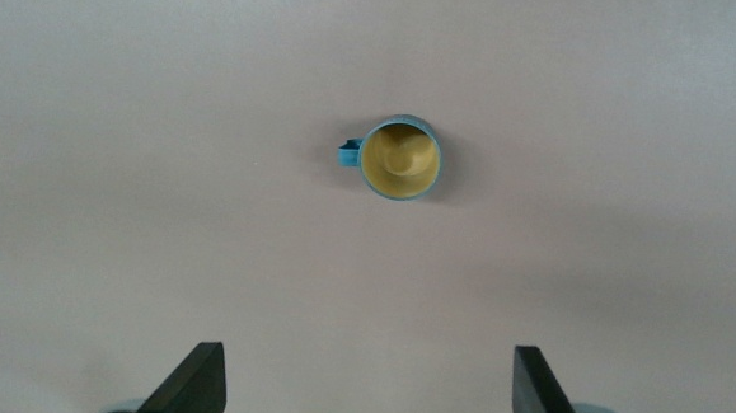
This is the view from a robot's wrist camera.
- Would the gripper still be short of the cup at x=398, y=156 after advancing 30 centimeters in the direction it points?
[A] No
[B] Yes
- B
